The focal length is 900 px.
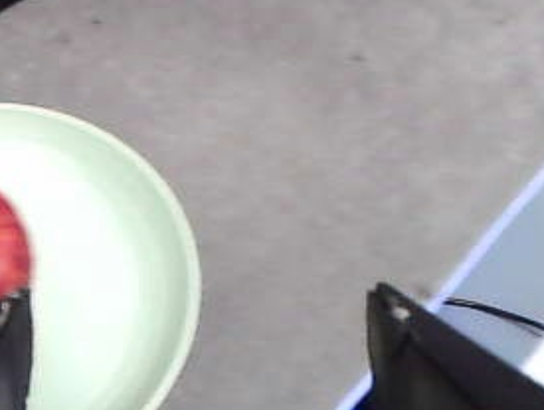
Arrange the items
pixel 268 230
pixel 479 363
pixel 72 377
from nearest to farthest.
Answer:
pixel 479 363 → pixel 72 377 → pixel 268 230

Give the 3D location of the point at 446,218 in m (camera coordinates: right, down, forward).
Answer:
(0.097, 0.007, 0.514)

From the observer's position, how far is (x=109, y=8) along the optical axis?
21.57 inches

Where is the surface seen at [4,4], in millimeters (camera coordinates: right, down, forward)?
(-161, -121, 526)

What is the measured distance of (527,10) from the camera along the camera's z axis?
628 millimetres

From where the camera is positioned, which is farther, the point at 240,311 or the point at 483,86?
the point at 483,86

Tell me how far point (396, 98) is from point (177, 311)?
212 millimetres

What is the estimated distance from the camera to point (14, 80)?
0.50 meters

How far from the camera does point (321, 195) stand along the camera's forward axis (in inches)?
19.88

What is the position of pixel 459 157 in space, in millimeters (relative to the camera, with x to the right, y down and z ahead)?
(111, -29, 541)

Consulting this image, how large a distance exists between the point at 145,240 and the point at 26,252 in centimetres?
6.3

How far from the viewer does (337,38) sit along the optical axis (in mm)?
575

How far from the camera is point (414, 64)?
57.7cm

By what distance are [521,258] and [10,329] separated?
1.44m

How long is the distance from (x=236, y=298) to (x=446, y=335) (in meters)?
0.35

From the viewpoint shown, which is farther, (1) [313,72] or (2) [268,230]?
(1) [313,72]

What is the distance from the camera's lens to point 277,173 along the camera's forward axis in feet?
1.66

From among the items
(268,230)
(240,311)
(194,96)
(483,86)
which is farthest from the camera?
(483,86)

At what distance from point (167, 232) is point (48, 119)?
0.09m

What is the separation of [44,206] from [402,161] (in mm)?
208

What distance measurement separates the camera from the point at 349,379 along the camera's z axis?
0.45 meters

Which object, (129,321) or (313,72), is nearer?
(129,321)

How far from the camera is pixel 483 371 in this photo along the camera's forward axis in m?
0.11
